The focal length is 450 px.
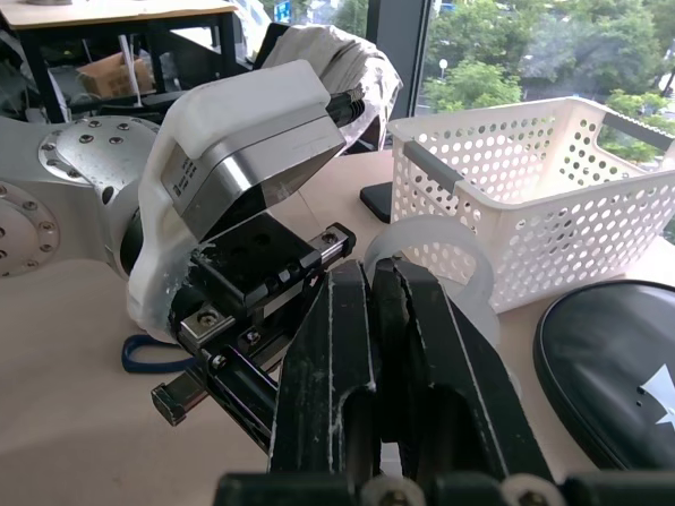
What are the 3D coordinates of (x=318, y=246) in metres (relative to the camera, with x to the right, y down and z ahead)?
(-0.007, -0.003, 0.168)

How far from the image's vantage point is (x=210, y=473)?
28.0 cm

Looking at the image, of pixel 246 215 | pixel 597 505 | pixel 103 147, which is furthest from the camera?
pixel 103 147

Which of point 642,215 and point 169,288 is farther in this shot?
point 642,215

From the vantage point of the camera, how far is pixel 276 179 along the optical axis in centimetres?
11.9

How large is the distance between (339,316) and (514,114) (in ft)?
1.51

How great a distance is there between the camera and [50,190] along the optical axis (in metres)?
0.17

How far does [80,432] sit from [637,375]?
1.280 feet

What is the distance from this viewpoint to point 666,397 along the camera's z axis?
0.30 metres

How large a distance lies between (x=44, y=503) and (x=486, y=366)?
12.30 inches

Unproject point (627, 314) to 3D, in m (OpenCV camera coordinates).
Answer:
(0.235, 0.049, 0.364)

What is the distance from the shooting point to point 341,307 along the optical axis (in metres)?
0.07

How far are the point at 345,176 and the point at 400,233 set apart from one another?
495 millimetres

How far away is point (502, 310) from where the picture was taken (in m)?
0.38

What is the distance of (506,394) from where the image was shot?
2.49 inches

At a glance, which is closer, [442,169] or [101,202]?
[101,202]

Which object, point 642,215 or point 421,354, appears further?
point 642,215

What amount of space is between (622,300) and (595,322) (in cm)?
4.1

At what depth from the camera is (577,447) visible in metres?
0.30

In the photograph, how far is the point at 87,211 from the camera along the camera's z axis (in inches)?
7.13

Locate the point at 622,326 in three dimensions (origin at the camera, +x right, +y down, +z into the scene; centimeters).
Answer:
(22.3, 5.8, 35.2)

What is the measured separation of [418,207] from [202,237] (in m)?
0.29

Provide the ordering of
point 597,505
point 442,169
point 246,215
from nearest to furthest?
point 597,505 → point 246,215 → point 442,169
